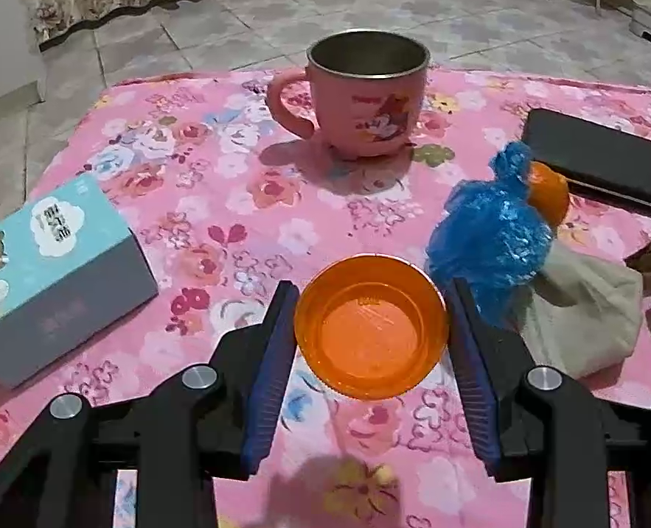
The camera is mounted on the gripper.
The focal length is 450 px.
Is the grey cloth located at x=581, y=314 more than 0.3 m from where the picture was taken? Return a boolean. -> false
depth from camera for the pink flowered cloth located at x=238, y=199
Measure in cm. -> 28.3 cm
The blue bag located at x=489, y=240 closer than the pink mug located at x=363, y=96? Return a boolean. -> true
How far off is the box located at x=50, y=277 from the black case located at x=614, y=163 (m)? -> 0.353 m
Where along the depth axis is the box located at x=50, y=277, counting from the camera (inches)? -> 7.3 in
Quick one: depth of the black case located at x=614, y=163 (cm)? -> 27.2 cm
